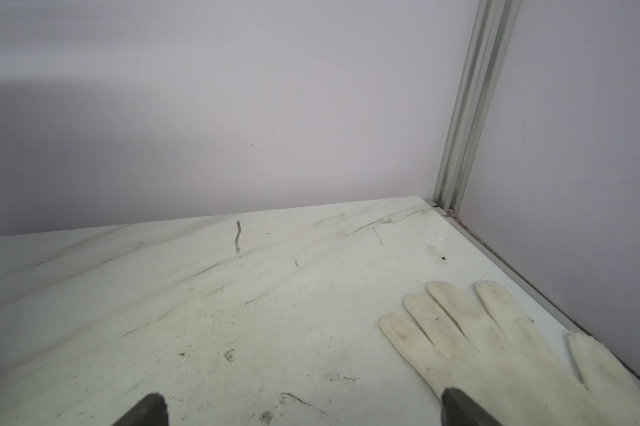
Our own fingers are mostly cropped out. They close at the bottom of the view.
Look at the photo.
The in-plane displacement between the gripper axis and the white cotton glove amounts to 17.9 cm to the right and 8.8 cm down.
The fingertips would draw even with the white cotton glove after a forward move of 4.7 cm.
